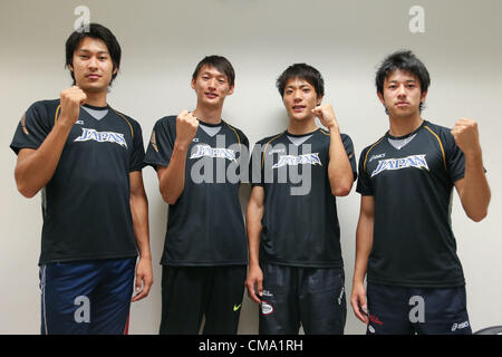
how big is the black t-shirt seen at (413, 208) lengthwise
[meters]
0.66 m.

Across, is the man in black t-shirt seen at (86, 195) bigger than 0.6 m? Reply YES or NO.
NO.

